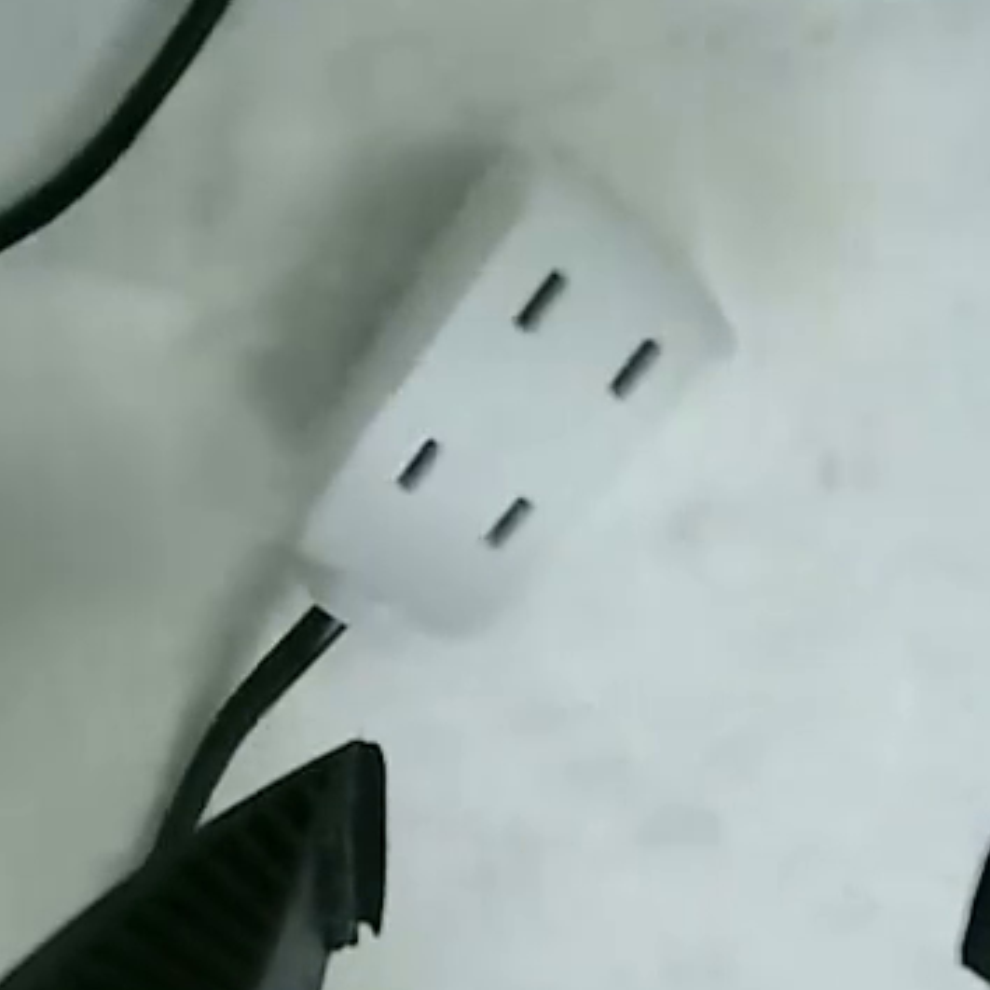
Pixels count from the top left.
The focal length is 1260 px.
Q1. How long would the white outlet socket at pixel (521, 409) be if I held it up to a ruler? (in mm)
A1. 62 mm.

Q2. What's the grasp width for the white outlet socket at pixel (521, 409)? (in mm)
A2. 32 mm.

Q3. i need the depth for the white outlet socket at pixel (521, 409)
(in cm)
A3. 14.7 cm.

